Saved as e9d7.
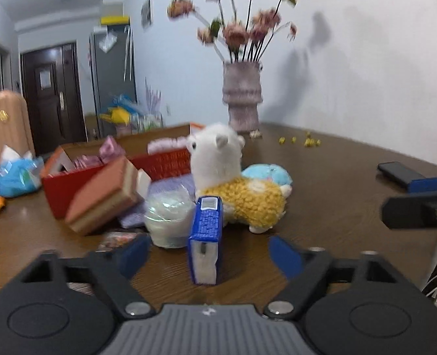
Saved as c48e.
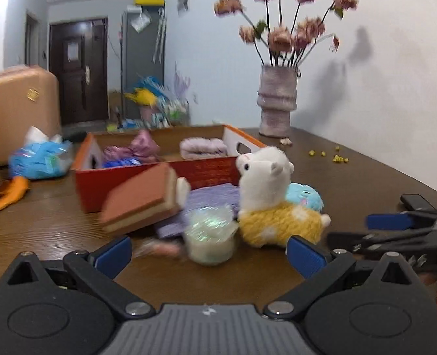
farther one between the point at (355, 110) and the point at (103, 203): point at (355, 110)
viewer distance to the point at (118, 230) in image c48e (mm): 287
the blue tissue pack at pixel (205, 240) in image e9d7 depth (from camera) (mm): 188
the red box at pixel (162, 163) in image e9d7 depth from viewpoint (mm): 367
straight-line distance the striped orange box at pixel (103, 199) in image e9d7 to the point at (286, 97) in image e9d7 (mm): 829
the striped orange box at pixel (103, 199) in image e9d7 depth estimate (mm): 257
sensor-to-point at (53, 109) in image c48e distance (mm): 511
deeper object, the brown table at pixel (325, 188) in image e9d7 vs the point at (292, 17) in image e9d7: point at (292, 17) in image e9d7
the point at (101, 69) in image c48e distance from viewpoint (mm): 3968
